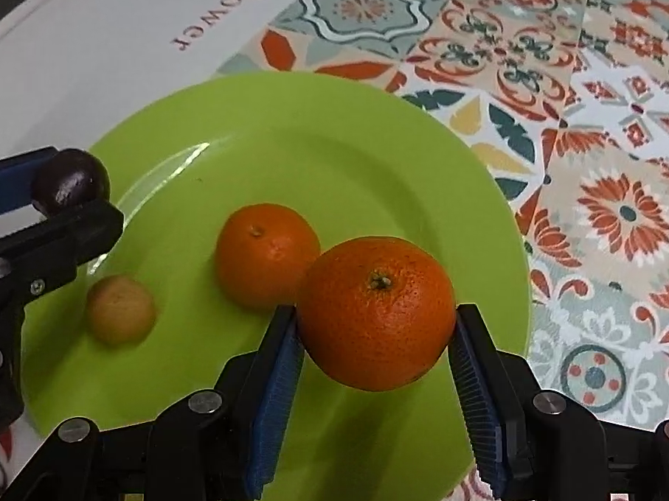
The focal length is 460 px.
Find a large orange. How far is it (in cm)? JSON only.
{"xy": [375, 306], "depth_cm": 10.3}
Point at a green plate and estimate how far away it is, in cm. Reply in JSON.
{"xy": [347, 154], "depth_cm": 21.0}
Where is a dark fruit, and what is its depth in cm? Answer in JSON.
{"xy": [72, 177], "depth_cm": 11.8}
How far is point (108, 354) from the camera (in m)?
0.15
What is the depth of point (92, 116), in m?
0.24
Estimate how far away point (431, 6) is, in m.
0.31
